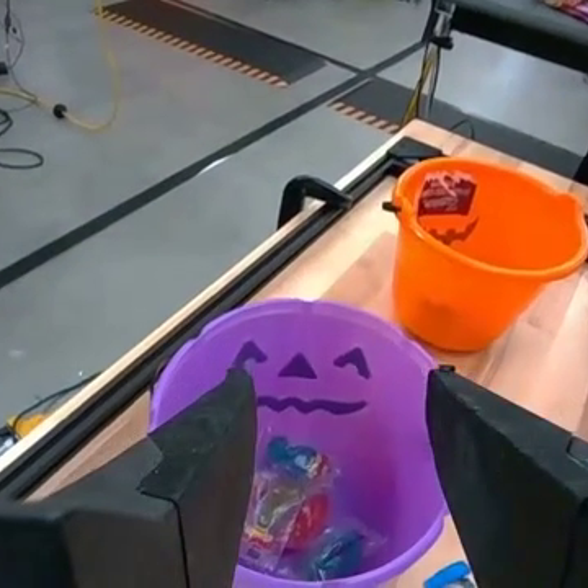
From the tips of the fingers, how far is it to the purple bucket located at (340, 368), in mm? 273
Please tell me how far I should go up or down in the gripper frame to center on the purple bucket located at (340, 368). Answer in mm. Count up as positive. -121
